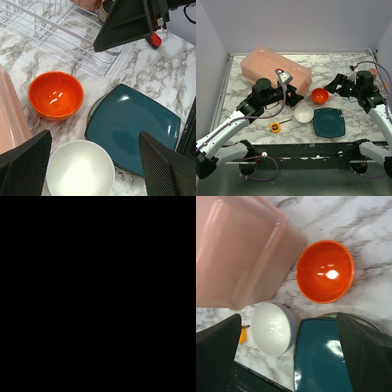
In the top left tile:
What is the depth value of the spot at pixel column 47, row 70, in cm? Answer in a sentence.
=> The depth is 52.4 cm.
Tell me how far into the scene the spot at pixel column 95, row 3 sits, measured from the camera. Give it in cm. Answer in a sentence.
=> The camera is 62.3 cm from the spot at pixel column 95, row 3.
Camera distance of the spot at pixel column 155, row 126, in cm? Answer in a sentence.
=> The camera is 45.4 cm from the spot at pixel column 155, row 126.
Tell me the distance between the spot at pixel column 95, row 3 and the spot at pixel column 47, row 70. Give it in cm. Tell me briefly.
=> Estimated: 26.1 cm.
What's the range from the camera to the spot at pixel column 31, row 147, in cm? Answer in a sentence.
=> The depth is 11.0 cm.
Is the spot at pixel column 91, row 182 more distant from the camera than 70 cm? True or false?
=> false
